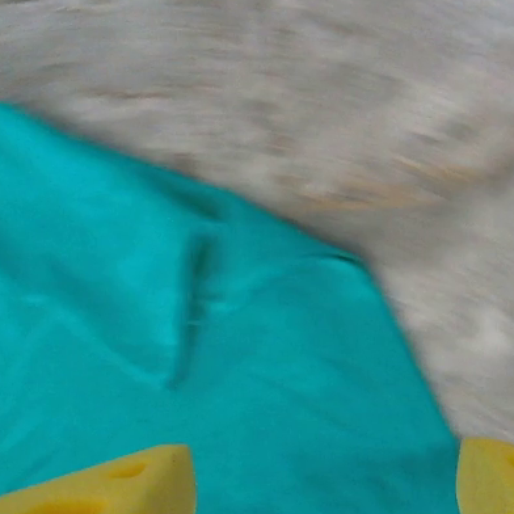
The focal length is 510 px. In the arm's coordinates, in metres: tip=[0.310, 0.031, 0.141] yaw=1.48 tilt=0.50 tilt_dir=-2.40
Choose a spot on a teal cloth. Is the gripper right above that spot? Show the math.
Teal cloth: at (104, 307)
Spot straight below the gripper: (440, 323)
Gap right in the image ≈ -0.176 m
Gap up in the image ≈ 0.000 m
Image right, in the arm's axes = (cos(yaw), sin(yaw)) = (cos(1.48), sin(1.48)) = (0.091, 0.996)
Image up, in the arm's axes = (-sin(yaw), cos(yaw)) = (-0.996, 0.091)
Move = gap right * image right + gap up * image up = -0.176 * (0.091, 0.996) + 0.000 * (-0.996, 0.091) = (-0.016, -0.175) m
Goal = tip + move = (0.310, 0.031) + (-0.016, -0.175) = (0.294, -0.144) m
Distance to move = sqrt((-0.016)^2 + (-0.175)^2) = 0.176 m
Lined up (within 0.02 m)? 0.176 >= 0.02, so no
